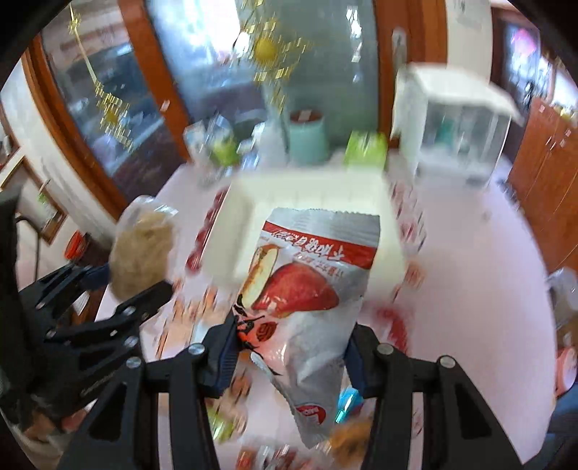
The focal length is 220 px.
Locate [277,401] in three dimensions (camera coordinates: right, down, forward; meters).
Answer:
(-0.019, 0.233, 0.279)

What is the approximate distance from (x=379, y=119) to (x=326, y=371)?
66.9 centimetres

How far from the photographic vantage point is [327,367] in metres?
0.084

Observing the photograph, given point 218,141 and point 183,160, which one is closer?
point 218,141

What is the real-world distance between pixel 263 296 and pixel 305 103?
24.82 inches

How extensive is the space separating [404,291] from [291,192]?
31.0cm

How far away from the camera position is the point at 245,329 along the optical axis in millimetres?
93

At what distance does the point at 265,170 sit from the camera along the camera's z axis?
605mm

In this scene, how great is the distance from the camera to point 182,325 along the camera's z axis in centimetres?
37.6

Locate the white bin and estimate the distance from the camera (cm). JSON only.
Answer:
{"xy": [307, 192], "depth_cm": 47.3}

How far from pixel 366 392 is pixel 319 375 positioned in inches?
1.04

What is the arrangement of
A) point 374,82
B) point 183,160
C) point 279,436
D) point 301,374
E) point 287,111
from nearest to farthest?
1. point 301,374
2. point 279,436
3. point 374,82
4. point 287,111
5. point 183,160

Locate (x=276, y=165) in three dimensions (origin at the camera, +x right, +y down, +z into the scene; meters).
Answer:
(-0.040, -0.241, 0.605)

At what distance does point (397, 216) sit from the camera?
17.10 inches

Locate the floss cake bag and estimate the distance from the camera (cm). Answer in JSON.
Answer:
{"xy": [143, 246], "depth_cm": 12.9}

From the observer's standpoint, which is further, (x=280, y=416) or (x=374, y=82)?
(x=374, y=82)

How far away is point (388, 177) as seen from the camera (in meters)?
0.505

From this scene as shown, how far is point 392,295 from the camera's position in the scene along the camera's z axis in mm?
344

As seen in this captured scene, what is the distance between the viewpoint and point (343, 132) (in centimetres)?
60.7
